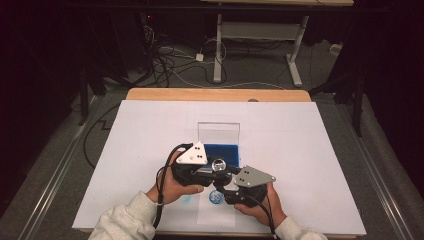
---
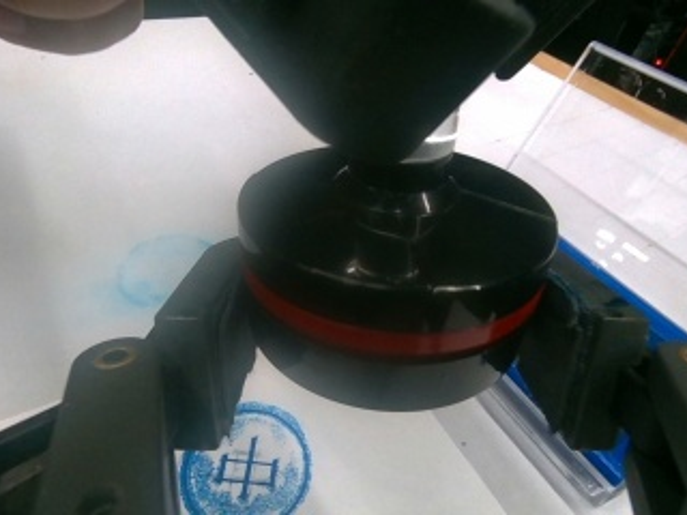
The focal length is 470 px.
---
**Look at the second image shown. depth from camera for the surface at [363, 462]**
15.6 centimetres

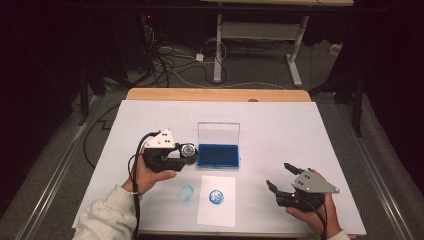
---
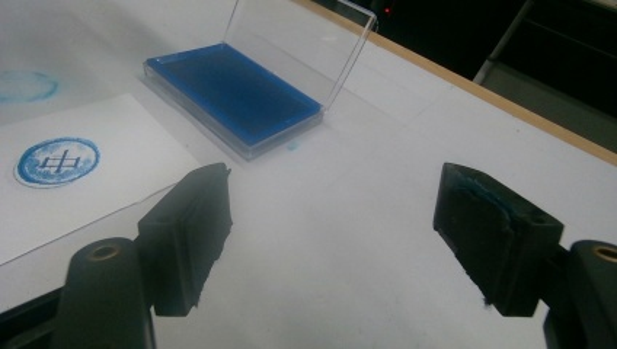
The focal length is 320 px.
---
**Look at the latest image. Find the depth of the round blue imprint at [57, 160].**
19.5 centimetres

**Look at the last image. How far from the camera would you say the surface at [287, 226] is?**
19.7 centimetres

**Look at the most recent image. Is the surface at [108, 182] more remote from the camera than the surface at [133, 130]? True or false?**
False

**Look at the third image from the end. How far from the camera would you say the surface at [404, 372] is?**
7.2 centimetres

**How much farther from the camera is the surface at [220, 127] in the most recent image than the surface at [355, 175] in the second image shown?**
15.8 centimetres

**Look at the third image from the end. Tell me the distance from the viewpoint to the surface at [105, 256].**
20.8 centimetres

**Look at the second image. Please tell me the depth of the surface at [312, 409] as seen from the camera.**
16.8 centimetres

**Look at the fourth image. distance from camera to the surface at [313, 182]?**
22.8 centimetres

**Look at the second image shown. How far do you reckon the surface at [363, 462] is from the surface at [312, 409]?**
2.6 centimetres

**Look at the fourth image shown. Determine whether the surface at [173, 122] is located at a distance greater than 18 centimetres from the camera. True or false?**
True

